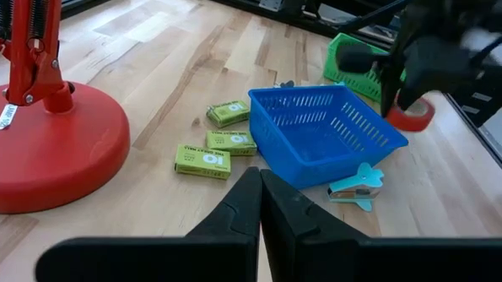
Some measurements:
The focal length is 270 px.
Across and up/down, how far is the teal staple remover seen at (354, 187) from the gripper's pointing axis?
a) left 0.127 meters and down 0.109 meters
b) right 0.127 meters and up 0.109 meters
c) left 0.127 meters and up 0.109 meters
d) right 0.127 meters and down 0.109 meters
d
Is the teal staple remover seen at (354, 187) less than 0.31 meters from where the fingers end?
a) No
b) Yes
b
